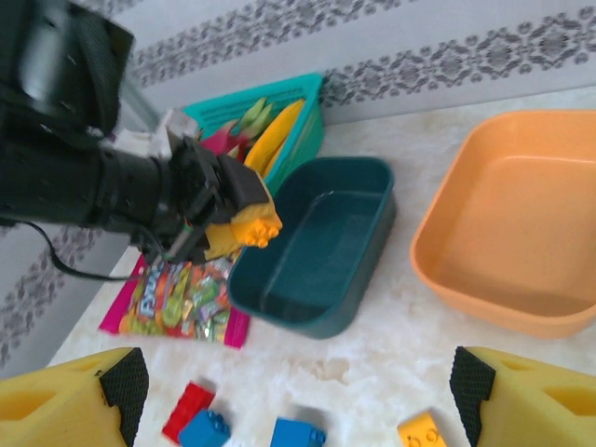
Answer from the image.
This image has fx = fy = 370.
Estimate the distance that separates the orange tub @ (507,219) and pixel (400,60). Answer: 28.3cm
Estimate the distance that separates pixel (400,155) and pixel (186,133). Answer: 34.5cm
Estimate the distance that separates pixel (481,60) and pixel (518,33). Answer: 5.0cm
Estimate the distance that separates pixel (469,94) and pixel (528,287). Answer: 31.9cm
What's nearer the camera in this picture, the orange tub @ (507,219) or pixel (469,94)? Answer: The orange tub @ (507,219) is nearer the lens.
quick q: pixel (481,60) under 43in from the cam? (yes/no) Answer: Yes
